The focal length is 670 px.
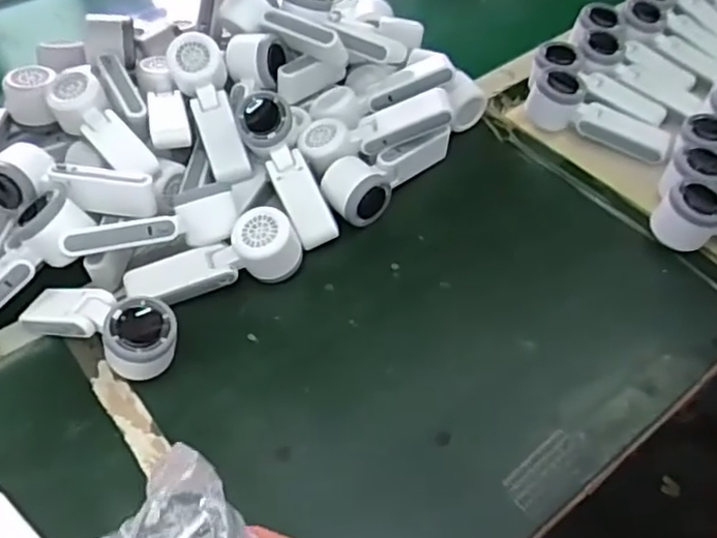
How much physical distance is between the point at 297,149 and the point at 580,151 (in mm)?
351

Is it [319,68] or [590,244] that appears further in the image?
[319,68]

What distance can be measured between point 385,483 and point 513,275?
245mm

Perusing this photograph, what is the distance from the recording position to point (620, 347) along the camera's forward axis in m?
0.592

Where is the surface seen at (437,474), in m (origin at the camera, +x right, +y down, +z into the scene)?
(0.061, 0.160, 0.523)

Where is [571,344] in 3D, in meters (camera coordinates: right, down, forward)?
(0.190, 0.067, 0.595)

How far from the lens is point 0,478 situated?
0.532 metres

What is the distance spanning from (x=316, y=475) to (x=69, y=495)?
7.49 inches

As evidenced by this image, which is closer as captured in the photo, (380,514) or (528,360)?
(380,514)

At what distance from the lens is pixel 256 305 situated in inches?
25.26

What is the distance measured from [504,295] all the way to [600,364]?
0.107 meters

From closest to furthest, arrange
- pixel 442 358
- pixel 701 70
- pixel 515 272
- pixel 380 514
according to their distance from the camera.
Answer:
pixel 380 514
pixel 442 358
pixel 515 272
pixel 701 70

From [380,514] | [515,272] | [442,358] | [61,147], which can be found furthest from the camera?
[61,147]

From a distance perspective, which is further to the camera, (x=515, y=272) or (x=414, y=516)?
(x=515, y=272)

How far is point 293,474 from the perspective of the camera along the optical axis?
52.9 centimetres

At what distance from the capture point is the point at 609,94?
2.582 feet

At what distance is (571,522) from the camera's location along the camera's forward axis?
4.356 feet

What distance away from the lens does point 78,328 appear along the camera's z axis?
1.868 ft

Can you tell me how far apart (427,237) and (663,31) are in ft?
1.425

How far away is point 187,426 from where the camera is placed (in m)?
0.560

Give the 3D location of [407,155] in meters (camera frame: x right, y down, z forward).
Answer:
(0.052, -0.120, 0.712)

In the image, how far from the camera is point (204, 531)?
37.0cm

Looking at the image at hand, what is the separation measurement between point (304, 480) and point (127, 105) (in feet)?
1.428
